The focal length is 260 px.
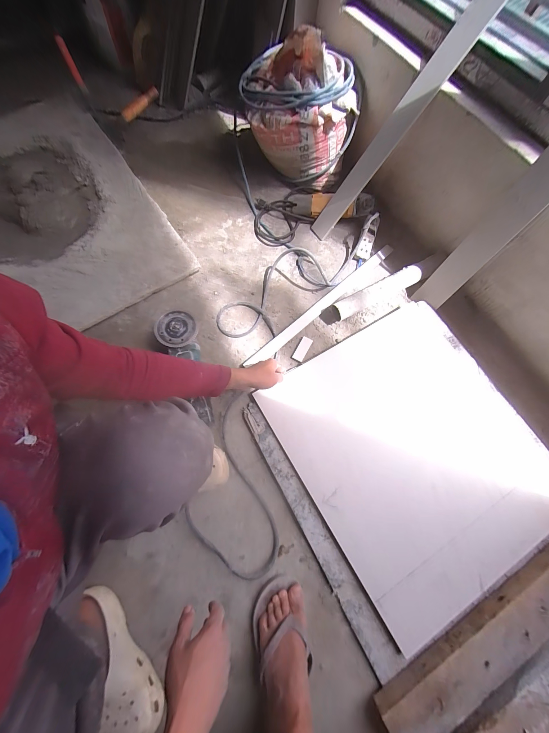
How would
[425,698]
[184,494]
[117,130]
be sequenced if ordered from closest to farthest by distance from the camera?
[184,494]
[425,698]
[117,130]

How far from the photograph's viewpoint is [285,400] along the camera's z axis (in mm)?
648

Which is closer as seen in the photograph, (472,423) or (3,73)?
(472,423)

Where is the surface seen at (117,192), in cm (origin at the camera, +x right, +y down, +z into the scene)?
(-46.2, -51.4, 78.0)

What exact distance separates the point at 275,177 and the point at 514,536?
110.6 cm

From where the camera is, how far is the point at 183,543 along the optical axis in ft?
1.89

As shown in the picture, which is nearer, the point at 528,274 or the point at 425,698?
the point at 425,698

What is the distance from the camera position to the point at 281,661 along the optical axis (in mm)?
473

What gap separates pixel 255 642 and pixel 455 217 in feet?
3.43

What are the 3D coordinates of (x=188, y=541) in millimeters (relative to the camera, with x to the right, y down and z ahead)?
(-188, 381, 578)

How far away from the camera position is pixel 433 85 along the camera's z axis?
572mm

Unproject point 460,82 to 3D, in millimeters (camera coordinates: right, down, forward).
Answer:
(395, -602, 560)

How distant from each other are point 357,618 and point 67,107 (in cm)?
164.7

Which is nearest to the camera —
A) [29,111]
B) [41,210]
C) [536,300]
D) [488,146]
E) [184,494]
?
[184,494]

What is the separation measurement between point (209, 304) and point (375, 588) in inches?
30.13

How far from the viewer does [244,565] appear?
1.845 ft

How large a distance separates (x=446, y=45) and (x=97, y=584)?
1.29 m

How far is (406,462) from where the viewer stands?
0.59m

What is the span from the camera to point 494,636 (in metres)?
0.49

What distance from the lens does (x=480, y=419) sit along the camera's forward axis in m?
0.64

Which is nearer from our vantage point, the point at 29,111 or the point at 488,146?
the point at 488,146

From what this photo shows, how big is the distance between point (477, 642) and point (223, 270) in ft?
3.25

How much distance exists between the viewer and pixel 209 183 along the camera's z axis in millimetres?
850
